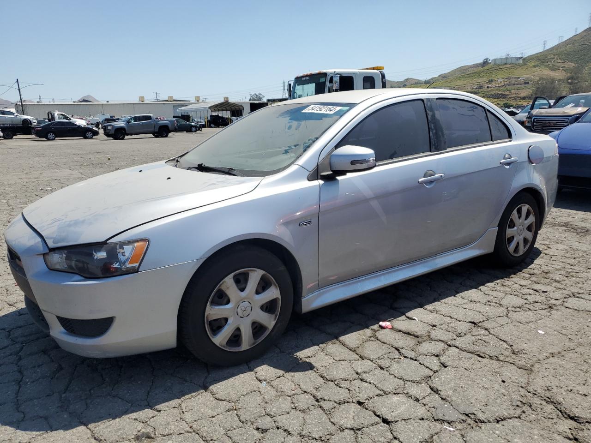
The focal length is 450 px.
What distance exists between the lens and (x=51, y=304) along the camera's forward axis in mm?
2387

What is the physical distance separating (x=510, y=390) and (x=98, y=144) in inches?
1067

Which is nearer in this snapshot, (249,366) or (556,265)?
(249,366)

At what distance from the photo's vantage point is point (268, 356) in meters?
2.87

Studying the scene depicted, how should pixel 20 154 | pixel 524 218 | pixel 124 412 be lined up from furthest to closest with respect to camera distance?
pixel 20 154 > pixel 524 218 > pixel 124 412

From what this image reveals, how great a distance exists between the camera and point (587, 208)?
268 inches

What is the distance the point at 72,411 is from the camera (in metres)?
2.37

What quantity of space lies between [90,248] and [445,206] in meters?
2.54

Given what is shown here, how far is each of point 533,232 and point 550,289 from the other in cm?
68

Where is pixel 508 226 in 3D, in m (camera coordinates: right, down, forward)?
(1.93, 0.05, 4.10)

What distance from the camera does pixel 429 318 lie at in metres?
3.35

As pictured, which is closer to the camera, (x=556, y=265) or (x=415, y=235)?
(x=415, y=235)

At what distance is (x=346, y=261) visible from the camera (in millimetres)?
3059

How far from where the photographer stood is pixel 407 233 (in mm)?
3336

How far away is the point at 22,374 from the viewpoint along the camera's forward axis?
2713 mm

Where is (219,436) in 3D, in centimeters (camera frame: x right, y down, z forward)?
(-37, 103, 217)

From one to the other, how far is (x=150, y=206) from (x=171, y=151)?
17930 millimetres

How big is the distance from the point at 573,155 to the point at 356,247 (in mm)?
5428

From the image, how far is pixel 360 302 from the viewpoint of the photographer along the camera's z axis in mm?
3676

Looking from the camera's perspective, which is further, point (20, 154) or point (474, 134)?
point (20, 154)

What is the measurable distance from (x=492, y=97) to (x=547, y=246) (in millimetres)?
76767

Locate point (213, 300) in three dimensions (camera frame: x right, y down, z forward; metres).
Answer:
(-0.47, 0.45, 2.58)

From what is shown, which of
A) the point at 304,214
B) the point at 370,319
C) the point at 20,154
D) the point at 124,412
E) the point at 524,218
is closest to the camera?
the point at 124,412
